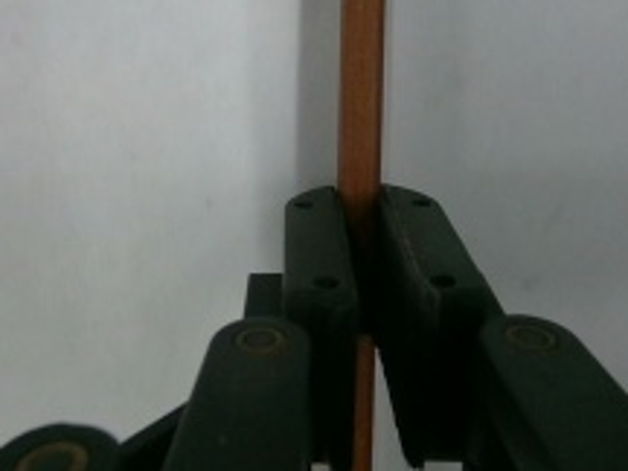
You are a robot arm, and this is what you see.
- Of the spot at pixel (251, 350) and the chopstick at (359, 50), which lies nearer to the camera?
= spot at pixel (251, 350)
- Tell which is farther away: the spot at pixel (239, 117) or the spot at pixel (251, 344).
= spot at pixel (239, 117)
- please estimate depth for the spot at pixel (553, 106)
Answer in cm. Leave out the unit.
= 11.1
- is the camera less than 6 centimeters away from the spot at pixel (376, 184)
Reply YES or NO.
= NO.
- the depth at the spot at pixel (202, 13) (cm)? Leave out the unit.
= 10.0
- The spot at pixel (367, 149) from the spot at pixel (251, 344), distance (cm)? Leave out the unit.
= 4.2
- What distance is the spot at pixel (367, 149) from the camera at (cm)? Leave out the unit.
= 9.8
